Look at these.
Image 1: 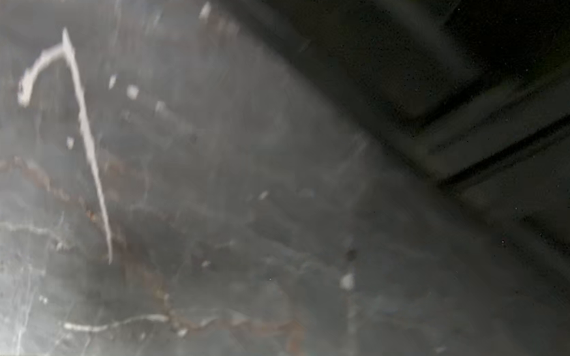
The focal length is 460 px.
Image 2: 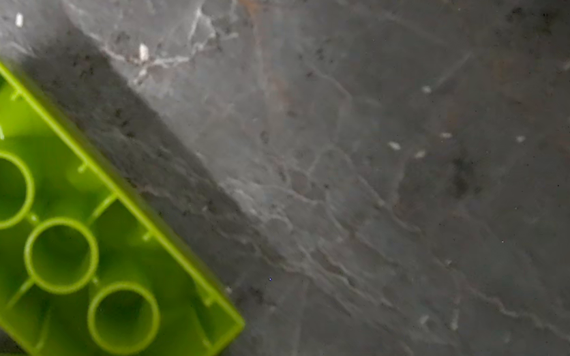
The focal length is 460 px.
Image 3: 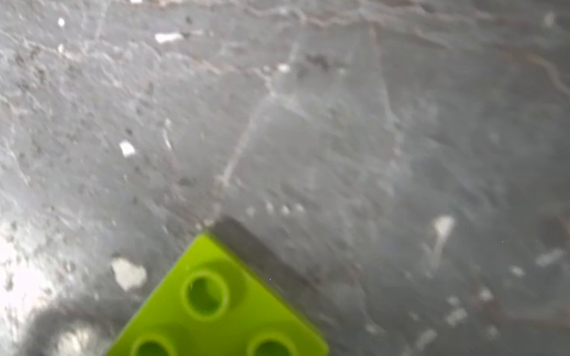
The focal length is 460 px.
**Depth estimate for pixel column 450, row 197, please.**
Roughly 10.8 cm.

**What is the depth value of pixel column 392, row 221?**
Roughly 10.7 cm.

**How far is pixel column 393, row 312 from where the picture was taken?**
Roughly 10.8 cm.

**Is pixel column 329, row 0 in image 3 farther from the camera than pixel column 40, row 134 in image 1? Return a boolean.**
False

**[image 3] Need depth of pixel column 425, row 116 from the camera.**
Roughly 10.7 cm.

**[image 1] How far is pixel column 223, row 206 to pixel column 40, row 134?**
Roughly 6.2 cm.

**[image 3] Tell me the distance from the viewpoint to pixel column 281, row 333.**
Roughly 9.1 cm.

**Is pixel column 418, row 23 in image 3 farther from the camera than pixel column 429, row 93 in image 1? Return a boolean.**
False

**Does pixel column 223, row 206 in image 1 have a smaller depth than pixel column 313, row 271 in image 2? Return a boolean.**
False

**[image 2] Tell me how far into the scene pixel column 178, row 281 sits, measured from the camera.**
Roughly 9.0 cm.

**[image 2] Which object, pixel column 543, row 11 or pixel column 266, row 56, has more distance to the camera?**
Pixel column 543, row 11.

